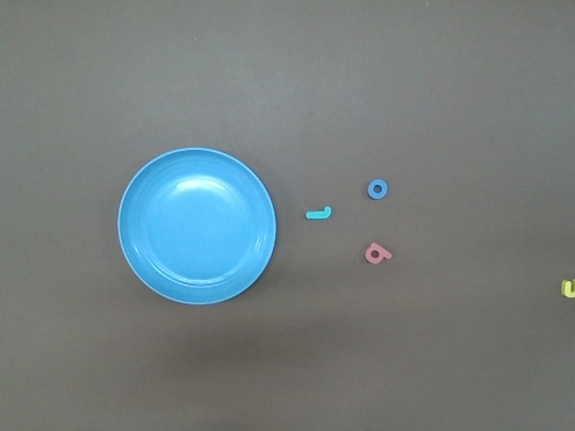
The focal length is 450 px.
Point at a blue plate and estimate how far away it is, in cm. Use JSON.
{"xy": [195, 222], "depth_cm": 58.3}
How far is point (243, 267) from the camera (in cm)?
58.9
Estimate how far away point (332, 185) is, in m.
0.582
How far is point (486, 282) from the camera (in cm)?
61.3
